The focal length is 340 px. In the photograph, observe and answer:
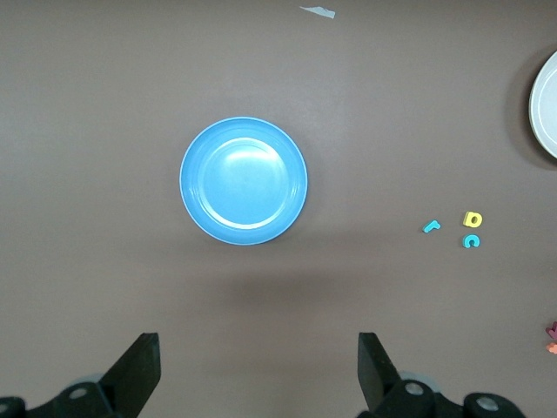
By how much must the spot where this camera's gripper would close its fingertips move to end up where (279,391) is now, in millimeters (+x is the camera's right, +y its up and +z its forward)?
(8, -252, 427)

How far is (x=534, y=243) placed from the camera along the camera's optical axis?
1.830ft

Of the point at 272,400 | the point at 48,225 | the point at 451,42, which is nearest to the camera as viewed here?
the point at 451,42

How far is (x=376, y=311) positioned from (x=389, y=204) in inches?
7.22

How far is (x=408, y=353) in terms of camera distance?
581mm

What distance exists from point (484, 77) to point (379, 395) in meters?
0.568

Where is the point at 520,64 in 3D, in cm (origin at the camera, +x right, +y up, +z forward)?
(37.4, 23.1, 52.2)

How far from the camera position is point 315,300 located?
57.0 cm

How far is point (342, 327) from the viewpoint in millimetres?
575

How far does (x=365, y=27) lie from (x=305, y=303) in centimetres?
45.1

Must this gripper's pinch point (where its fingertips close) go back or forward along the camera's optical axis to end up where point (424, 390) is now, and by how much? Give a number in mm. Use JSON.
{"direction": "back", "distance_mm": 62}

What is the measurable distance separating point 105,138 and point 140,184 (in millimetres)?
90

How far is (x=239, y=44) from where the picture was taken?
1.707ft

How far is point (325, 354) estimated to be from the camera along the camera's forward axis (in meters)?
0.582

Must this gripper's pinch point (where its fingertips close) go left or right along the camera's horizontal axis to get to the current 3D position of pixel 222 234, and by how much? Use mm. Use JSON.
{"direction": "left", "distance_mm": 83}

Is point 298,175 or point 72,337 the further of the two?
point 72,337

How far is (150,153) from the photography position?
0.541 m

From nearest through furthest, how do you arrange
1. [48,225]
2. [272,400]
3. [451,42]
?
1. [451,42]
2. [48,225]
3. [272,400]

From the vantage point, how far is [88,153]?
541mm

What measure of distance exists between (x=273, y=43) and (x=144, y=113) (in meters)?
0.231

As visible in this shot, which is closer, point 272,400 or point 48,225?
point 48,225

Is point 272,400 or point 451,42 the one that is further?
point 272,400

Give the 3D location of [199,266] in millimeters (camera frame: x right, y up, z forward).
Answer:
(-136, -89, 564)

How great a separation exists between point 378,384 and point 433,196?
489 mm

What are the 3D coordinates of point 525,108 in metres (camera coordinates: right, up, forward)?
(0.387, 0.166, 0.531)

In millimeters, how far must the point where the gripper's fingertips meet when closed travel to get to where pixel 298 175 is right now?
386

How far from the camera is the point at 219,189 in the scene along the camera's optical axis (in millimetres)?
541
